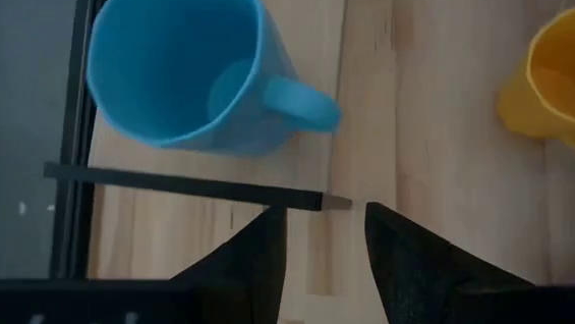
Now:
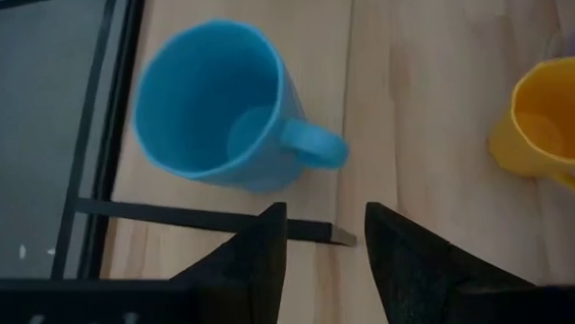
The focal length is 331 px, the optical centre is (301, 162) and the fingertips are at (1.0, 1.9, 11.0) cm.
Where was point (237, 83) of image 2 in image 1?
[215, 33]
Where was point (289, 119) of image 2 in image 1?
[272, 78]
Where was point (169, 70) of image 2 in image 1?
[128, 15]
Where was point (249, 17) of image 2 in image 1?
out of view
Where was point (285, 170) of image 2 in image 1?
[271, 134]
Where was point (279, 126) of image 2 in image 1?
[257, 87]
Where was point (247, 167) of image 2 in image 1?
[224, 133]
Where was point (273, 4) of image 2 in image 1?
out of view
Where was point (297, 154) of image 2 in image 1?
[284, 116]
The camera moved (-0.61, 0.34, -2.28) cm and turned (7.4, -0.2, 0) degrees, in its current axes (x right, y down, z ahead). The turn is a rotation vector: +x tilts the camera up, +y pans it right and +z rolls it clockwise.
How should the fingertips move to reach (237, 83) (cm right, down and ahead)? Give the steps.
Same point in image 1: (215, 33)
Lens distortion: small
Without the rotation = (215, 33) rotated by (-7.4, 0.2, 0) degrees = (220, 80)
Disparity in x = 220 - 237 = -17 px
Pixels from centre = 220 - 301 = -81 px
Depth = (focal length · move right - pixels from centre · move ahead) / disparity = (331 · (-0.61) - (-81) · (-2.28)) / (-17) = (-201.91 - 184.68) / (-17) = -386.59 / (-17) = 22.7 cm
Right of the camera = (x - centre x) · depth / focal length = (237 - 301) · 22.7 / 331 = -4.4 cm
Down from the camera = (y - centre y) · depth / focal length = (83 - 162) · 22.7 / 331 = -5.4 cm
From the fingertips = (right, down, depth) - fingertips = (-4.4, -5.4, 22.7) - (1.0, 1.9, 11.0) = (-5.4, -7.3, 11.7) cm
Between the fingers? no
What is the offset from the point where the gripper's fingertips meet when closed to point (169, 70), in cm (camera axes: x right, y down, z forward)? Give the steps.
Same point in image 1: (128, 15)
Lens distortion: small
Without the rotation = (128, 15) rotated by (-7.4, 0.2, 0) degrees = (137, 64)
Disparity in x = 137 - 169 = -32 px
Pixels from centre = 137 - 301 = -164 px
Depth = (focal length · move right - pixels from centre · move ahead) / disparity = (331 · (-0.61) - (-164) · (-2.28)) / (-32) = (-201.91 - 373.92) / (-32) = -575.83 / (-32) = 18.0 cm
Right of the camera = (x - centre x) · depth / focal length = (169 - 301) · 18.0 / 331 = -7.2 cm
Down from the camera = (y - centre y) · depth / focal length = (70 - 162) · 18.0 / 331 = -5.0 cm
From the fingertips = (right, down, depth) - fingertips = (-7.2, -5.0, 18.0) - (1.0, 1.9, 11.0) = (-8.2, -6.9, 7.0) cm
Between the fingers? no
